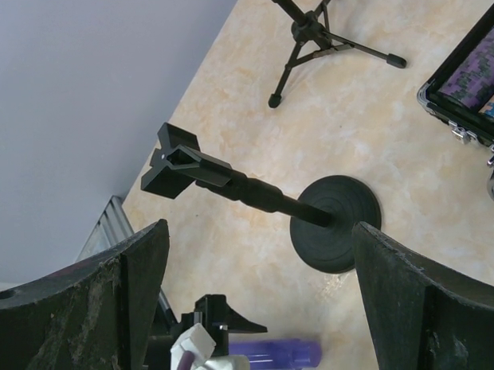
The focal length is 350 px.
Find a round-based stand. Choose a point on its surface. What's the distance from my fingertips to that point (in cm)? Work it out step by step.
Where the fingertips would meet: pixel (260, 229), depth ≈ 14.9 cm
Round-based stand: pixel (338, 194), depth ≈ 38.3 cm
Ahead = object depth - fingertip depth = 38.3 - 14.9 = 23.4 cm
Right of the fingertips ≈ 8.0 cm
Down from the fingertips ≈ -0.6 cm
Straight-line distance = sqrt(ahead^2 + right^2 + down^2) = sqrt(23.4^2 + 8.0^2 + (-0.6)^2) = 24.7 cm
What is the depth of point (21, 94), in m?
0.601
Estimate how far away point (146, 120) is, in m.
0.750
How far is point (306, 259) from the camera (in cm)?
39.0
